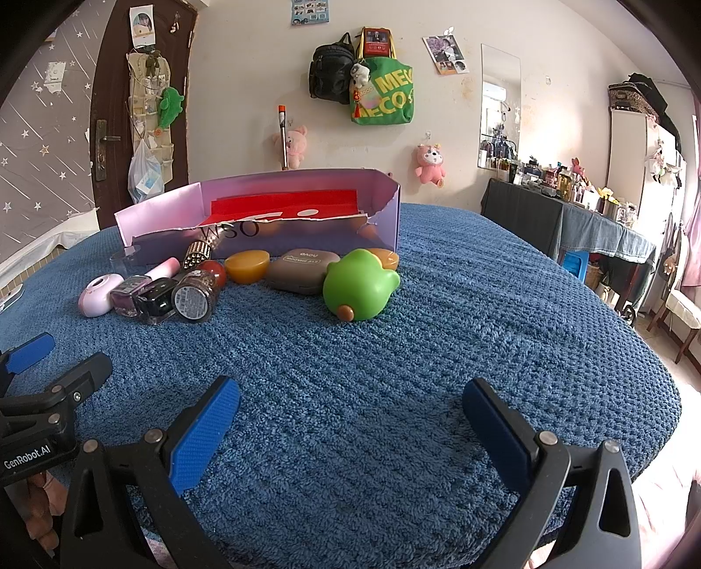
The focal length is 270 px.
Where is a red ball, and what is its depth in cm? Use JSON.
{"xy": [210, 265], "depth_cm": 17.6}
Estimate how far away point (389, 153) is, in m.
1.284
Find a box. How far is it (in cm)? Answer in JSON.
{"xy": [164, 224], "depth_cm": 30.3}
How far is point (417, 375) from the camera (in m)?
0.121
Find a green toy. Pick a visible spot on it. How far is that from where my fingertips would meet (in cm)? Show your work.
Where the fingertips would meet: at (353, 377), depth ≈ 12.9 cm
Green toy: at (359, 287), depth ≈ 14.8 cm
Ahead = object depth − fingertip depth = 14.8 − 12.9 = 1.9 cm
Right of the fingertips ≈ 0.3 cm
Down from the fingertips ≈ -4.6 cm
Total distance = √(ahead² + right² + down²) = √(1.9² + 0.3² + (-4.6)²) = 5.0 cm
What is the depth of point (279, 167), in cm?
130.1
